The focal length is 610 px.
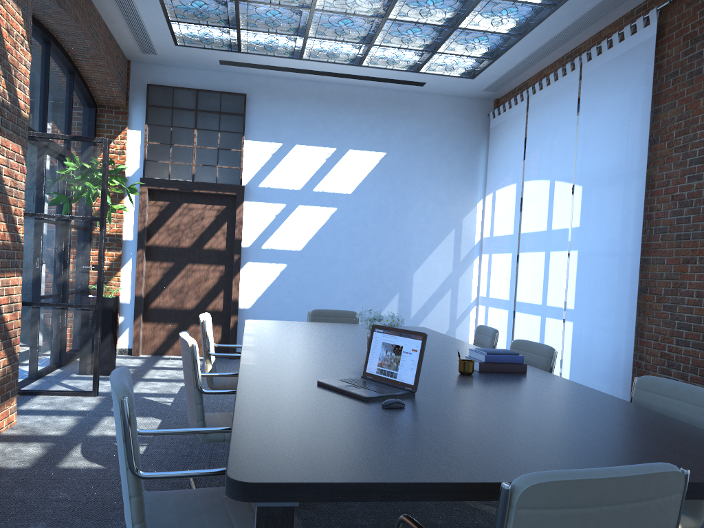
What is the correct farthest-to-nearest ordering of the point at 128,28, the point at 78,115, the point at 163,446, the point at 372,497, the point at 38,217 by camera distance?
the point at 78,115 → the point at 128,28 → the point at 38,217 → the point at 163,446 → the point at 372,497

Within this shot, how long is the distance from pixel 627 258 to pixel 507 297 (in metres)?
2.63

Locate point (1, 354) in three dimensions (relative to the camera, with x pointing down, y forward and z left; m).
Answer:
(0.48, 4.42, 2.54)

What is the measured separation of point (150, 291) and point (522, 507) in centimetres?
781

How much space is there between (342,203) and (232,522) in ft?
22.6

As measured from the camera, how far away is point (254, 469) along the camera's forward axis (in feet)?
5.30

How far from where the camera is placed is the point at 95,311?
5.83m

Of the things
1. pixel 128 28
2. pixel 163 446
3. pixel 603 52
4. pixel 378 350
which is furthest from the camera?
pixel 128 28

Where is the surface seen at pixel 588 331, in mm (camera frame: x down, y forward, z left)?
(429, 6118, -2379)

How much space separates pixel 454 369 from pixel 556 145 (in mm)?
4406

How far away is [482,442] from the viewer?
6.57 feet

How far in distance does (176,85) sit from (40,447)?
569cm

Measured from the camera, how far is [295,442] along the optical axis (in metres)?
1.88

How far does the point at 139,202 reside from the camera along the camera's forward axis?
826cm

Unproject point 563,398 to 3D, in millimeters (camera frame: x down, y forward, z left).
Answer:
(513, 2838, -985)

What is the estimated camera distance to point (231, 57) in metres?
7.87

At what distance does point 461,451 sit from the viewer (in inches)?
74.3

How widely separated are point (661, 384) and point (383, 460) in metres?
1.76

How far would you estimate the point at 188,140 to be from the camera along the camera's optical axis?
8.37m

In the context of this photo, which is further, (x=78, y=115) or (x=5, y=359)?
(x=78, y=115)

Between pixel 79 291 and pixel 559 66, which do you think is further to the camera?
pixel 559 66

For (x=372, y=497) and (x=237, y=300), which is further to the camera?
(x=237, y=300)

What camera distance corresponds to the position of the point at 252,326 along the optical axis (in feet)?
17.3
